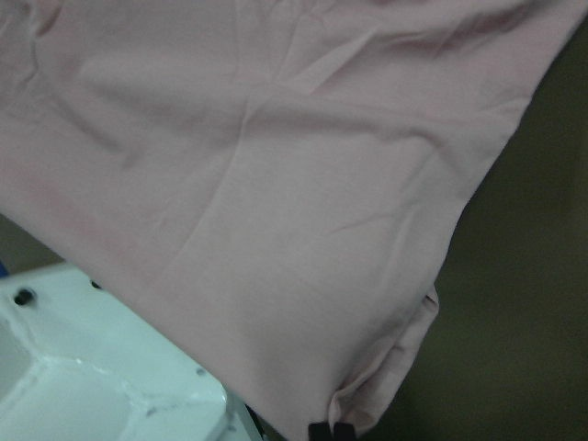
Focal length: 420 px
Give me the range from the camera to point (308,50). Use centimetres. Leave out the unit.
23.1

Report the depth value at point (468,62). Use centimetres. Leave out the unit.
21.9

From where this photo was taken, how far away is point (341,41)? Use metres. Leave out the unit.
0.227

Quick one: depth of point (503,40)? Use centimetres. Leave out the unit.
21.2

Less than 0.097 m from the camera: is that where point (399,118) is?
No.

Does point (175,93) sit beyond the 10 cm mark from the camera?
Yes.

